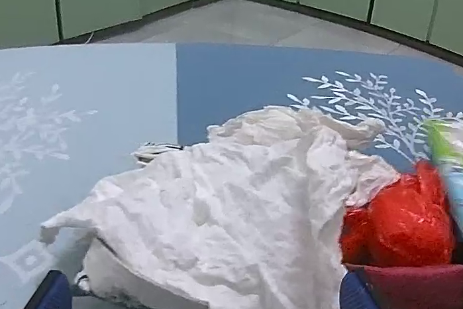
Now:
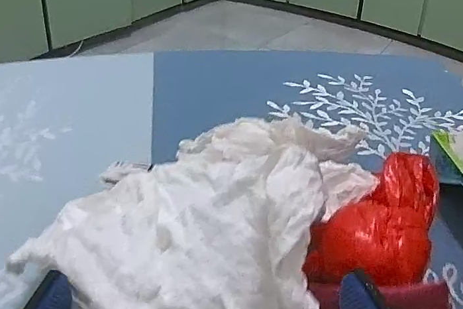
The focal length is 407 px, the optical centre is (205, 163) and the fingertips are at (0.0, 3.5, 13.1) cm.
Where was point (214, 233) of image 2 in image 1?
[252, 209]
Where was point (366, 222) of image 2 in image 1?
[395, 204]
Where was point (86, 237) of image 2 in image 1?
[126, 206]
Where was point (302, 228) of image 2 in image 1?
[341, 199]
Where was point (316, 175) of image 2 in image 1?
[348, 156]
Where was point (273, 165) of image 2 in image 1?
[309, 144]
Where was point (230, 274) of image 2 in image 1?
[267, 248]
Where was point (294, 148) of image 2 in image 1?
[327, 129]
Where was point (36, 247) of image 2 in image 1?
[73, 215]
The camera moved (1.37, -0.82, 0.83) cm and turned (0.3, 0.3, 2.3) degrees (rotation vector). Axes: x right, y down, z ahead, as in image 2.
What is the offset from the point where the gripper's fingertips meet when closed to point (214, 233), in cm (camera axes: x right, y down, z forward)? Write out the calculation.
Same point in image 1: (252, 209)
Lens distortion: small
Without the rotation = (252, 209) rotated by (-0.3, -0.3, -2.3) degrees = (252, 209)
Disparity in x = 252 - 214 = 38 px
Pixels from centre = 252 - 205 = 47 px
Depth = (focal length · move right - pixels from centre · move ahead) / disparity = (407 · 1.37 - 47 · 0.83) / 38 = (557.59 - 39.01) / 38 = 518.58 / 38 = 13.6 cm
Right of the camera = (x - centre x) · depth / focal length = (214 - 205) · 13.6 / 407 = 0.3 cm
Down from the camera = (y - centre y) · depth / focal length = (233 - 163) · 13.6 / 407 = 2.3 cm
From the fingertips = (right, down, depth) - fingertips = (0.3, 2.3, 13.6) - (0.0, 3.5, 13.1) = (0.3, -1.2, 0.5) cm
Would the fingertips close on that exact spot? maybe
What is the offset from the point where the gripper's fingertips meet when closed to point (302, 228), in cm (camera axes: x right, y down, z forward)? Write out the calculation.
Same point in image 1: (341, 199)
Lens distortion: too large to triangulate
Depth ≈ 12.4 cm
Right of the camera = (x - centre x) · depth / focal length = (302 - 205) · 12.4 / 407 = 3.0 cm
Down from the camera = (y - centre y) · depth / focal length = (228 - 163) · 12.4 / 407 = 2.0 cm
From the fingertips = (right, down, depth) - fingertips = (3.0, 2.0, 12.4) - (0.0, 3.5, 13.1) = (3.0, -1.5, -0.7) cm
Would the fingertips close on that exact spot? maybe
